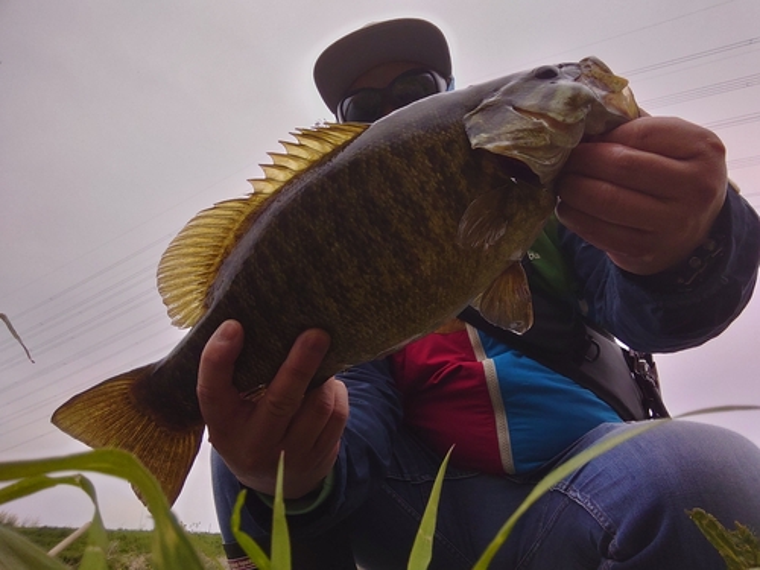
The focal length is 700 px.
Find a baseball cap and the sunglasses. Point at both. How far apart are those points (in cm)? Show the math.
Baseball cap: pixel (379, 53), depth ≈ 96.7 cm
Sunglasses: pixel (389, 96), depth ≈ 91.3 cm
Difference across the image ≈ 7.5 cm
Depth difference = 96.7 - 91.3 = 5.4 cm
Distance = √(difference across the image² + depth difference²) = √(7.5² + 5.4²) = 9.2 cm
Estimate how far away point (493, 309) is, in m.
0.537
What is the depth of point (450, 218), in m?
0.487
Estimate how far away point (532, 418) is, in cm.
67.7
